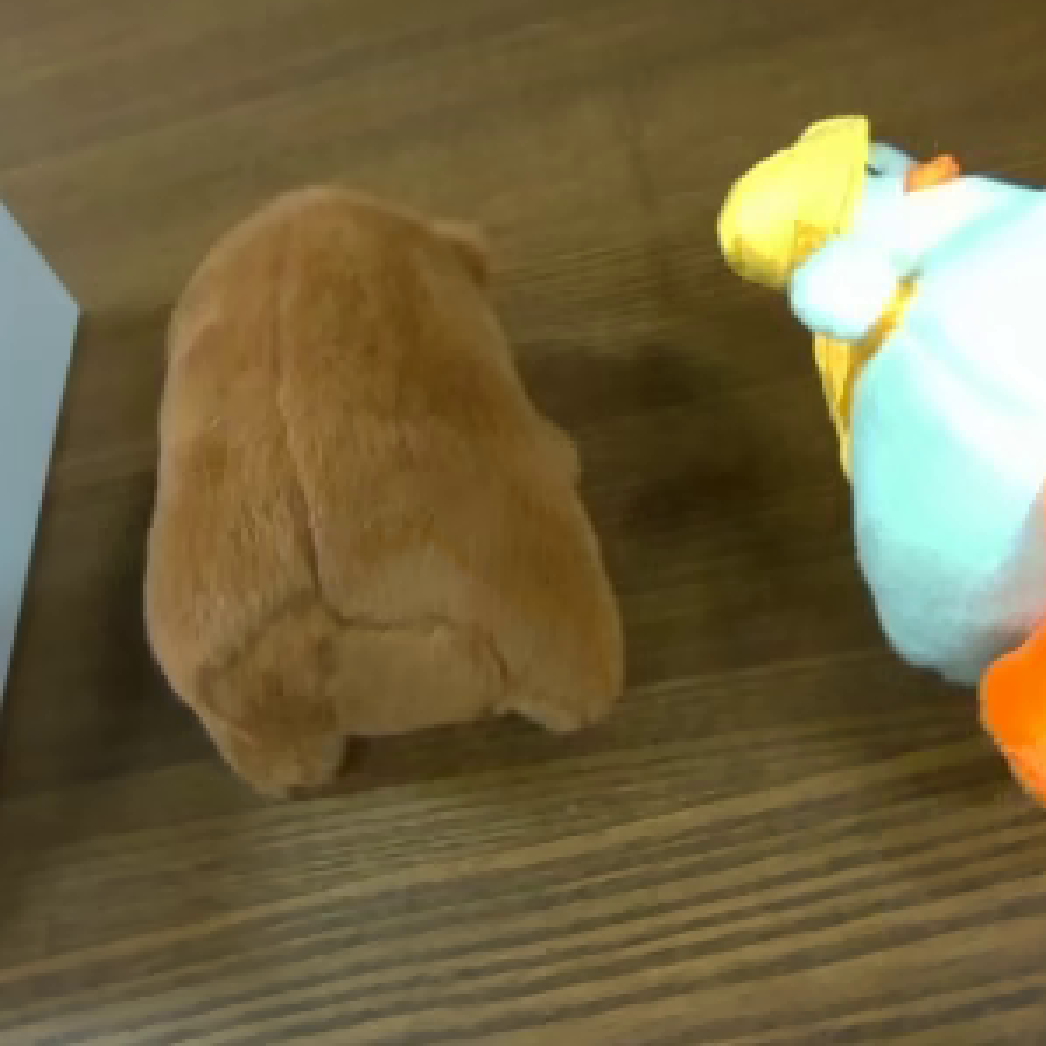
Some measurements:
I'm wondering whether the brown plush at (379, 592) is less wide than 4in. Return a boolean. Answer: true
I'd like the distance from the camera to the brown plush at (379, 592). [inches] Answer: 7.0in
